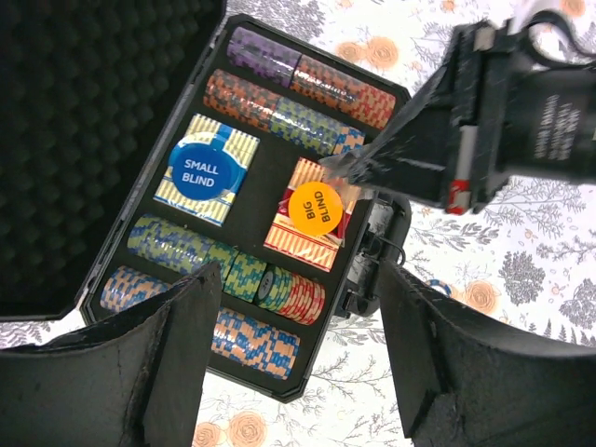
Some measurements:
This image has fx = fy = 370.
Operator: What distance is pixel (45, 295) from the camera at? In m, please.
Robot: about 0.289m
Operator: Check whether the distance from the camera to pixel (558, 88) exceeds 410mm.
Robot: no
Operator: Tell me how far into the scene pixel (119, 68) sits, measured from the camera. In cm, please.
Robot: about 28.5cm
